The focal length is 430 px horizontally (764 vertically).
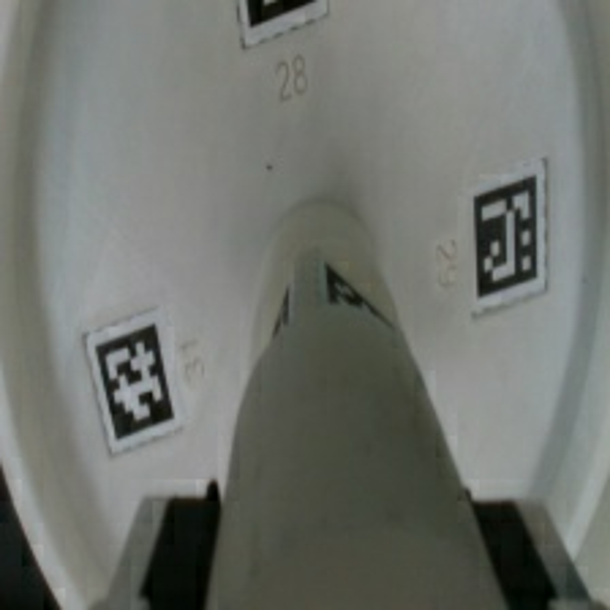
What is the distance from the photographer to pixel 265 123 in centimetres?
13.4

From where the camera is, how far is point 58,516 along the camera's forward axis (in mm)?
154

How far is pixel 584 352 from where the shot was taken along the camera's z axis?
0.153 metres

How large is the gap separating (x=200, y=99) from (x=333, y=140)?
42 mm

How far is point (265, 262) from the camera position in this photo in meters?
0.142

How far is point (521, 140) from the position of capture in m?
0.139

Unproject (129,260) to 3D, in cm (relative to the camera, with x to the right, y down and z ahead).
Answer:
(-5.8, -0.7, 14.0)

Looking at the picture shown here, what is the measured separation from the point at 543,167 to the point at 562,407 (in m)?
0.051

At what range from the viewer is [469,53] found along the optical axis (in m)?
0.131

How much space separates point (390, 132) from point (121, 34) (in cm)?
8.2

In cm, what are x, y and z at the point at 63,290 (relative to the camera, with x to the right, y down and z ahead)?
(-7.9, -0.2, 14.0)

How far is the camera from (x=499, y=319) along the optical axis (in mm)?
150

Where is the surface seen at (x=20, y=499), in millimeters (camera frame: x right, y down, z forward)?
(-102, 40, 152)

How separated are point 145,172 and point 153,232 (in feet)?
0.036

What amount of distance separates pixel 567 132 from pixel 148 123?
133 mm

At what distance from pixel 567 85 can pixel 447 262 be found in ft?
0.157

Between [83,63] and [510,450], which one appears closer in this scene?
[83,63]

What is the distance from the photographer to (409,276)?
146 millimetres

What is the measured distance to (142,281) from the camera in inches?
5.58

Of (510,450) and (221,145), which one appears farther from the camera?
(510,450)
